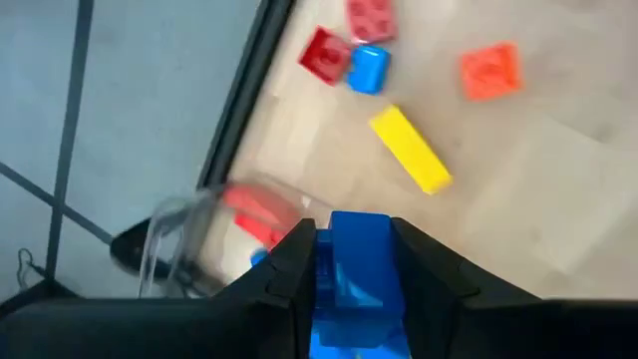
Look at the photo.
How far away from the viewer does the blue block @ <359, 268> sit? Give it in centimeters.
8.7
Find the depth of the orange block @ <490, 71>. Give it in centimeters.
21.8
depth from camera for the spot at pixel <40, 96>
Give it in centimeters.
131.7
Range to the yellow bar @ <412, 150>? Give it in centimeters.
25.1
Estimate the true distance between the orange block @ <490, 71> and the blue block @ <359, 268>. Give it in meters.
0.195
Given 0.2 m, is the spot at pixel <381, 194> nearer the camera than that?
no
